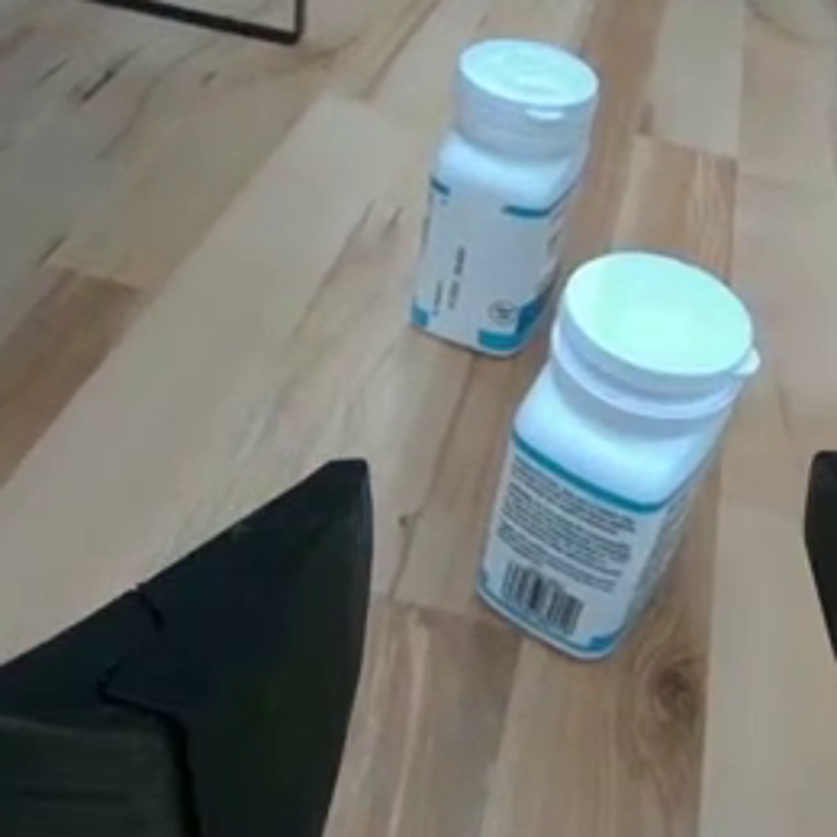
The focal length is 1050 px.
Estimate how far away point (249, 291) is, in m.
0.33
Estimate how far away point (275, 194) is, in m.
0.37
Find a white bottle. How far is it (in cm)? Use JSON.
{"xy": [651, 358], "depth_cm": 19.8}
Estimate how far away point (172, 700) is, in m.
0.06
